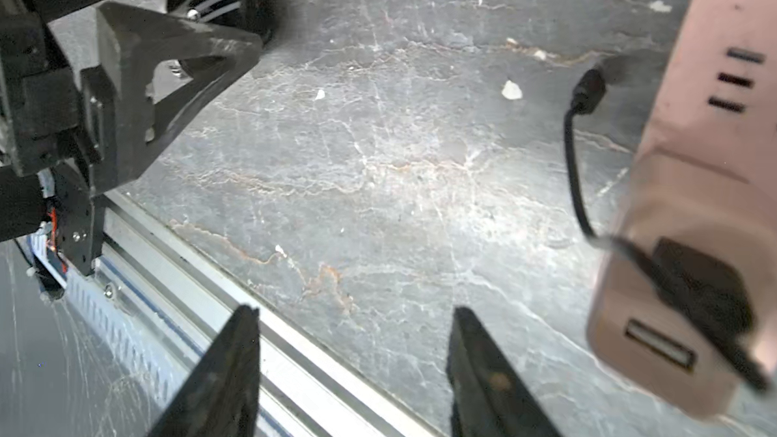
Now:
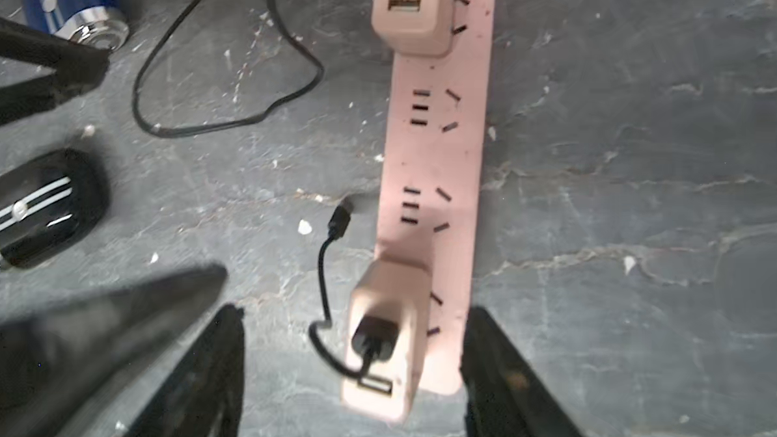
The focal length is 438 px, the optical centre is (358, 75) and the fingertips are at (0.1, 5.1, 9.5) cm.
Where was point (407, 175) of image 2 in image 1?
[740, 28]
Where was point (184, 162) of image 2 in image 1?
out of view
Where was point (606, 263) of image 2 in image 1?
out of view
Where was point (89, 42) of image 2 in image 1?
out of view
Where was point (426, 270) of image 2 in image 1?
[749, 187]
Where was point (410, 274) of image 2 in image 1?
[734, 192]
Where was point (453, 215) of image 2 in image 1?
out of view
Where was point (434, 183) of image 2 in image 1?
out of view
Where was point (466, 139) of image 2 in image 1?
out of view
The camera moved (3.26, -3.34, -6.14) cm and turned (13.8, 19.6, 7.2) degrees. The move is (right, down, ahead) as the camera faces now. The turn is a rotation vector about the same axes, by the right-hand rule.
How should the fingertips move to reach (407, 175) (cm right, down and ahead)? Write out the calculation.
Match in image 1: (740, 28)
Lens distortion: small
Without the rotation = (740, 28) rotated by (-13.8, -19.6, -7.2) degrees = (528, 103)
Parallax in x = 528 − 407 = 121 px
Pixels from centre = 528 − 358 = 170 px
Depth = (focal length × move right − pixels from centre × move ahead) / parallax = (438 × 3.26 − 170 × (-6.14)) / 121 = (1427.88 − (-1043.8)) / 121 = 2471.68 / 121 = 20.4 cm
Right of the camera ≈ 2.3 cm
Down from the camera ≈ 4.3 cm
From the fingertips = (right, down, depth) − fingertips = (2.3, 4.3, 20.4) − (0.1, 5.1, 9.5) = (2.2, -0.8, 10.9) cm
Between the fingers? no
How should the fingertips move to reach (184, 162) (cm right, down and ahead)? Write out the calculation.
Match in image 1: out of view, so can't triangulate
Estimated depth ≈ 26.5 cm
Right of the camera ≈ -10.5 cm
Down from the camera ≈ 4.9 cm
From the fingertips = (right, down, depth) − fingertips = (-10.5, 4.9, 26.5) − (0.1, 5.1, 9.5) = (-10.6, -0.2, 17.0) cm
Between the fingers? no
